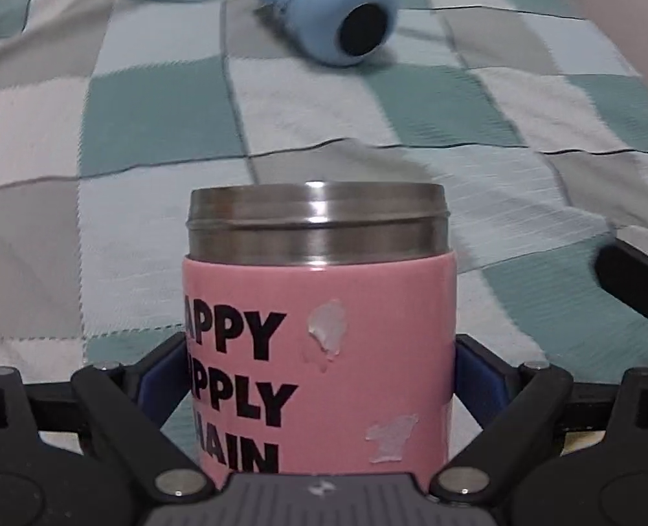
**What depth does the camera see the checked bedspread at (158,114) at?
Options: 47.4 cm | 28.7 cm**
28.7 cm

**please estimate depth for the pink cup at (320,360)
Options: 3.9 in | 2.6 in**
3.9 in

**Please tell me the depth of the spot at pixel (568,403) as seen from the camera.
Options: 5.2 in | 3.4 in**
3.4 in

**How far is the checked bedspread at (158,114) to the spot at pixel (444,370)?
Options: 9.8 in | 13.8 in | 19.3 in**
9.8 in

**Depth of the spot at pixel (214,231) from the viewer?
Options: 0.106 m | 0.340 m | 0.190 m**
0.106 m

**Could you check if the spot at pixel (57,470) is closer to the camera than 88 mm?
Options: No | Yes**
Yes

